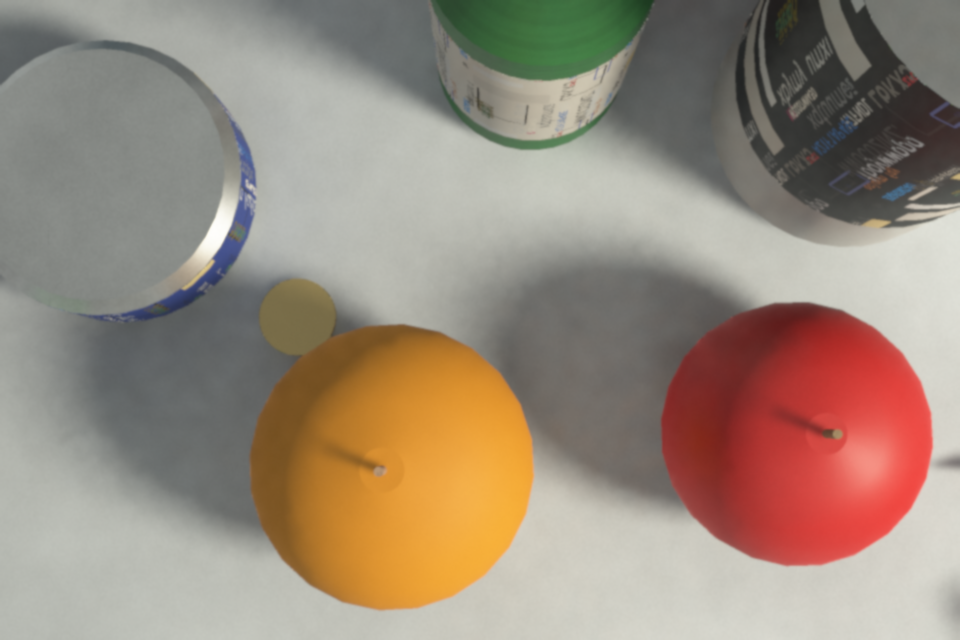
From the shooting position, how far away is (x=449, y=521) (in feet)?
1.07

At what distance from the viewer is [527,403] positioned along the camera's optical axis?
40.0 cm

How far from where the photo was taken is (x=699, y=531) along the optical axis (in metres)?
0.40

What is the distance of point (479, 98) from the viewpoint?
1.182 feet

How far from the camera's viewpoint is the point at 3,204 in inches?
14.59

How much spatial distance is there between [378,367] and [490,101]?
8.5 cm

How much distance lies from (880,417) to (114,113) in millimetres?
239

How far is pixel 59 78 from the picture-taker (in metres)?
0.37

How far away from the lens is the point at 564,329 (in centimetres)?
40.2

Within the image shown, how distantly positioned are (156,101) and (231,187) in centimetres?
3.5

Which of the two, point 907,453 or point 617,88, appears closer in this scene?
point 907,453

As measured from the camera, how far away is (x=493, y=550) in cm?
34.1

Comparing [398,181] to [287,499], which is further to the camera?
[398,181]

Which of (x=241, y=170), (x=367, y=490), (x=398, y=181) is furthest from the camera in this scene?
(x=398, y=181)

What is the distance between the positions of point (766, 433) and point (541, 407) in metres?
0.09

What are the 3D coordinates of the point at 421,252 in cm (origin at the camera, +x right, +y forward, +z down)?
(-1.9, 40.4, -2.2)

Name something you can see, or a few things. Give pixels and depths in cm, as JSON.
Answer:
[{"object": "can", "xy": [119, 182], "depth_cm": 37.1}]

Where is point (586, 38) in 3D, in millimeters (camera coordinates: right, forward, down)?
(26, 306, -70)
